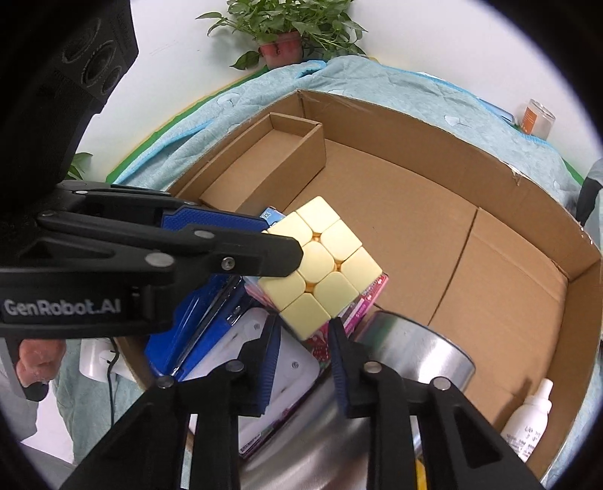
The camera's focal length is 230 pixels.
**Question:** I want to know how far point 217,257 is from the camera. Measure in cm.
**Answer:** 8.0 cm

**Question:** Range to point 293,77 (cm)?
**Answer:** 41.1 cm

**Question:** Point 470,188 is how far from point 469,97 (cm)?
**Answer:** 39.8 cm

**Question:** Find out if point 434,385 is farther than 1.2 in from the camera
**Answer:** yes

